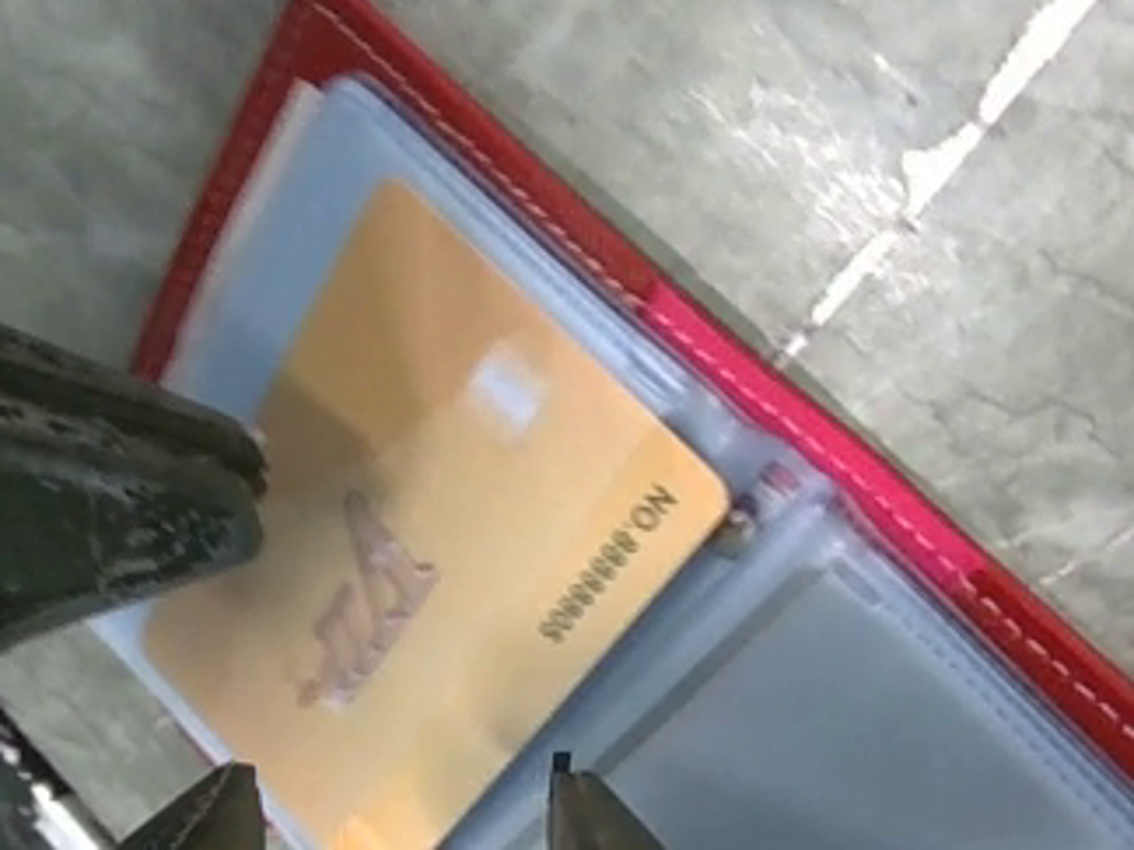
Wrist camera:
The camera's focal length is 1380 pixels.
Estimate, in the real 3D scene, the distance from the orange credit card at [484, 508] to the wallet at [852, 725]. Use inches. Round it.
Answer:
about 2 inches
